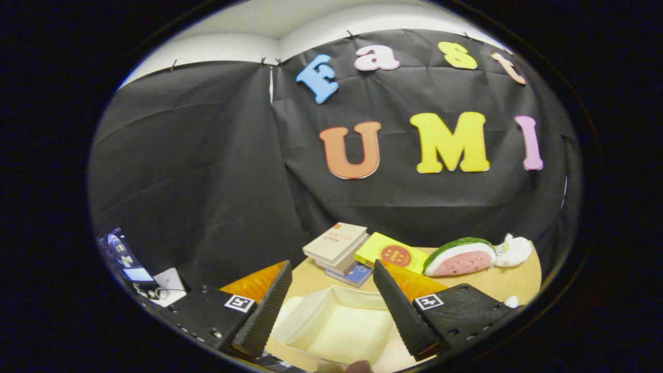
The spot at (323, 226) has a depth from the camera of 105 cm.
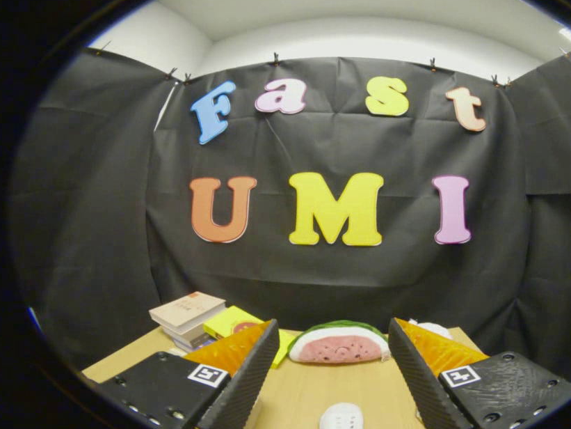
The watermelon-slice plush located at (340, 344) has a depth from the camera of 51 cm.
